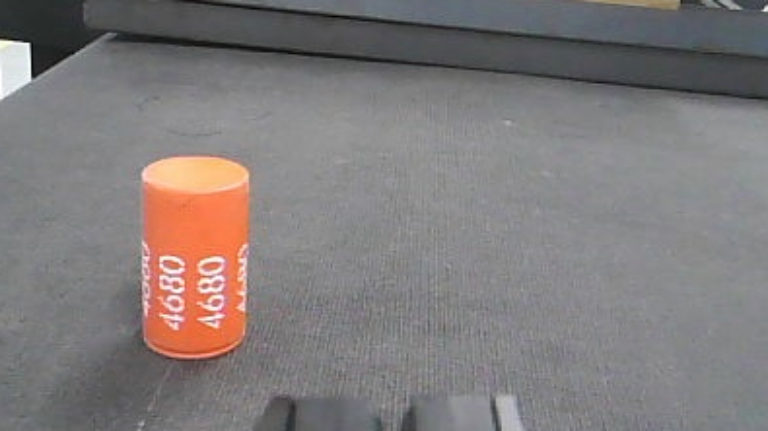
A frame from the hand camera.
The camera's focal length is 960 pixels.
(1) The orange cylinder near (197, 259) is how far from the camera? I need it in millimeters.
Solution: Roughly 395 mm.
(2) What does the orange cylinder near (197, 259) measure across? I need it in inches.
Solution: Roughly 1.7 in.
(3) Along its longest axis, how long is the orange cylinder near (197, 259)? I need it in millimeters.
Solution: Roughly 87 mm.
